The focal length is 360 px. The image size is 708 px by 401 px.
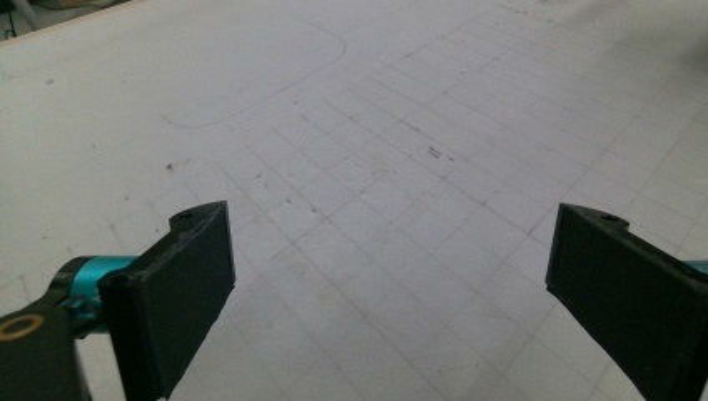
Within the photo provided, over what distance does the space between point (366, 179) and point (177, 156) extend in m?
0.11

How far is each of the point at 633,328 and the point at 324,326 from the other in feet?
0.33

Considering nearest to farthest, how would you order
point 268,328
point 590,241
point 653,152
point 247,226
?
point 590,241
point 268,328
point 247,226
point 653,152

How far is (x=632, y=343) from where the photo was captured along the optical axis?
0.07 m

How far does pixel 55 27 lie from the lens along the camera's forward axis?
0.32 meters

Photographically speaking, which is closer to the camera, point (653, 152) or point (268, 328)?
point (268, 328)

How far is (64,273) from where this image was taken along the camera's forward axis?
75 millimetres

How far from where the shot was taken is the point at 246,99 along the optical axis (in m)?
0.24

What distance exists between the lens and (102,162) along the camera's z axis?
8.06 inches

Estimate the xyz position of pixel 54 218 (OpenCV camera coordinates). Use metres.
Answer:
(-0.150, 0.009, 0.180)

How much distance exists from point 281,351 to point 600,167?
0.592 feet

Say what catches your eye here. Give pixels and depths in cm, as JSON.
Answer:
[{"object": "mat", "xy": [376, 151], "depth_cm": 20.2}]

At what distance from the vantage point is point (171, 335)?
0.07 meters

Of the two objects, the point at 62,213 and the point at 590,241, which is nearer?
the point at 590,241

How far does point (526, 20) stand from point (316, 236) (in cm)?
26.1

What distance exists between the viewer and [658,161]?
0.622ft

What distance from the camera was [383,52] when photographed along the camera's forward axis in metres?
0.27

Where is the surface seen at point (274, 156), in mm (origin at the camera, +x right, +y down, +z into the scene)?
(-44, -24, 202)
